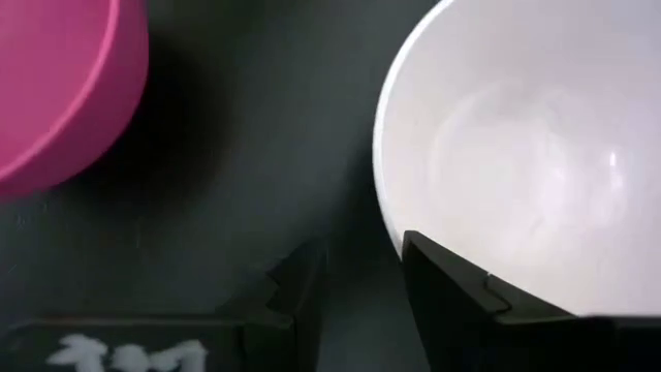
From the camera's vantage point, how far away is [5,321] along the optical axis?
0.168 metres

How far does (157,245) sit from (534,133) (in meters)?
0.203

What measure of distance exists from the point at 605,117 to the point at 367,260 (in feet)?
0.435

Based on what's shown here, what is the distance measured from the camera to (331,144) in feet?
0.629

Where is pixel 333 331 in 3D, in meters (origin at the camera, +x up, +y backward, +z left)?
(-0.078, -0.177, -0.001)

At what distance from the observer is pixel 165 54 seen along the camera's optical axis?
0.636ft

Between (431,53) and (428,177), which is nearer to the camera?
(431,53)

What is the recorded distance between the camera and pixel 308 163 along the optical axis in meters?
0.189

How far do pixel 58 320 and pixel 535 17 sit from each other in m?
0.172

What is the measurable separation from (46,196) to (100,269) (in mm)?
50

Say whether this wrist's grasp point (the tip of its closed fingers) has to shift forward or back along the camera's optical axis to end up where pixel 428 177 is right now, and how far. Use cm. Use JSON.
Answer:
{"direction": "forward", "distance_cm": 4.5}

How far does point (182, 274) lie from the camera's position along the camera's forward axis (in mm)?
177

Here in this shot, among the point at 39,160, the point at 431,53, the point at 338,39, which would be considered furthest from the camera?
the point at 338,39

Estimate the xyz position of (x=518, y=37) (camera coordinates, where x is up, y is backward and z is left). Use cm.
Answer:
(6.4, -14.1, -8.0)

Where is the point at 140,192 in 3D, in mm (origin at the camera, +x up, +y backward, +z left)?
(-4, -182, 105)

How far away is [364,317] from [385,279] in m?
0.024

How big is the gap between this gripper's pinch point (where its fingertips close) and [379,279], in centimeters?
8.2

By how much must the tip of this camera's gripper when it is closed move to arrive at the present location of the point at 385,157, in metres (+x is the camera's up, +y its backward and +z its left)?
(0.029, -0.015, -0.009)

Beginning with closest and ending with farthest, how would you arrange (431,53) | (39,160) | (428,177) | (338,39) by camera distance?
(39,160) → (431,53) → (428,177) → (338,39)

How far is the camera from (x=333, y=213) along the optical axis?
186 millimetres

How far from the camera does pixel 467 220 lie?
15.5 centimetres

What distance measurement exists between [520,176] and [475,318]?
0.124m

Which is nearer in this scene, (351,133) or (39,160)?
(39,160)

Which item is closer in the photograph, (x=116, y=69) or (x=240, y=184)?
(x=116, y=69)

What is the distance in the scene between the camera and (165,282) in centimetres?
17.6

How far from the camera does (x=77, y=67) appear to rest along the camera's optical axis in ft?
0.551

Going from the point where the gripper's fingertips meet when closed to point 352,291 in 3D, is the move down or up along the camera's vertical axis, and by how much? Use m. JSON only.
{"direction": "down", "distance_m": 0.039}
